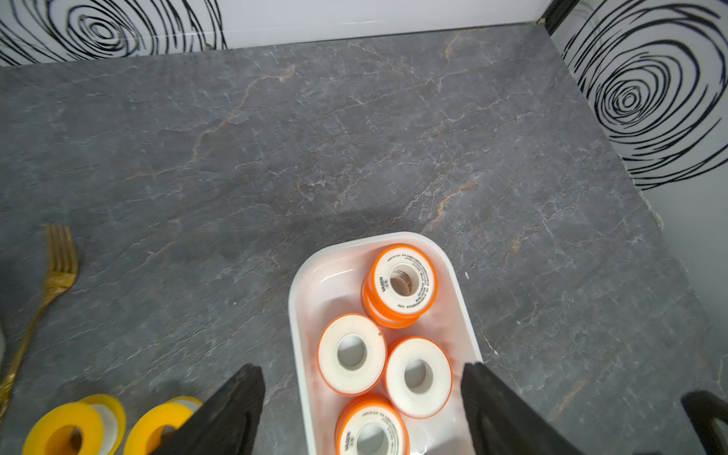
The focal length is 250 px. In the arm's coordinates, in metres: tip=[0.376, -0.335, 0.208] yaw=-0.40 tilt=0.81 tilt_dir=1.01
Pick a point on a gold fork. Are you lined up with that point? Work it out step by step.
Gold fork: pixel (59, 239)
Spot straight below the gripper: (333, 340)
Offset right in the image: about -0.279 m
Offset up in the image: about 0.090 m
Image right, in the arm's axes = (cos(yaw), sin(yaw)) = (cos(-0.40), sin(-0.40)) = (0.921, -0.389)
Image up, in the arm's axes = (-sin(yaw), cos(yaw)) = (0.389, 0.921)
Move = offset right * image right + offset up * image up = -0.279 * (0.921, -0.389) + 0.090 * (0.389, 0.921) = (-0.222, 0.191) m
Goal = tip + move = (0.376, -0.335) + (-0.222, 0.191) = (0.154, -0.144) m
Distance to move = sqrt((-0.222)^2 + 0.191^2) = 0.293 m
Lined up (within 0.02 m)? 0.293 >= 0.02, so no
